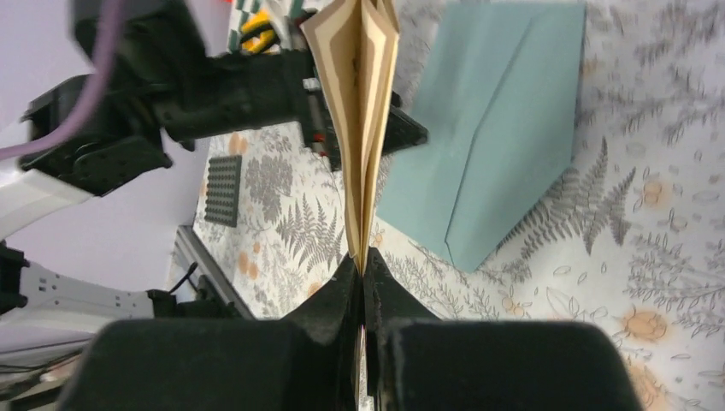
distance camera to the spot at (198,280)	744 mm
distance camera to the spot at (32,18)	604 mm
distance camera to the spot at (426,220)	349 mm
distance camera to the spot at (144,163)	285 mm
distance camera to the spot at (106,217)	785 mm
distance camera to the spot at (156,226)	861 mm
